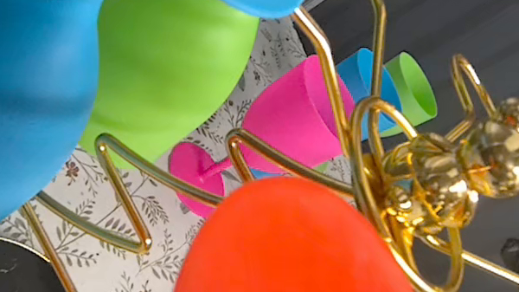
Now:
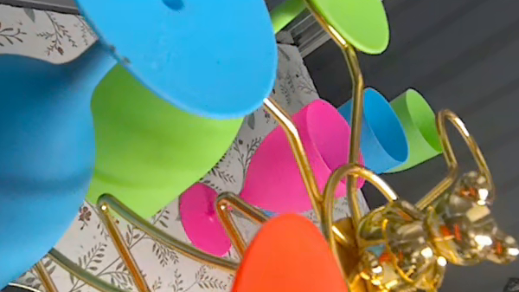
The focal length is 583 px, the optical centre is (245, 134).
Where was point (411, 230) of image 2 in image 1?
[440, 162]
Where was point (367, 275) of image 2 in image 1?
[393, 211]
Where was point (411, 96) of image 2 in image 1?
[404, 60]
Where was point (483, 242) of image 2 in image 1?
out of view
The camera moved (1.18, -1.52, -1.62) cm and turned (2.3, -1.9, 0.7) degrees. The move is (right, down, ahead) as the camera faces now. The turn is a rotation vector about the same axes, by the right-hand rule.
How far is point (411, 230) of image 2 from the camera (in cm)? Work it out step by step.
In image 1: (440, 162)
Lens distortion: small, but non-square pixels can throw off triangulation
Depth ≈ 19.5 cm
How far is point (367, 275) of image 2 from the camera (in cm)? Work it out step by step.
In image 1: (393, 211)
Lens distortion: small, but non-square pixels can throw off triangulation
Depth ≈ 20.3 cm
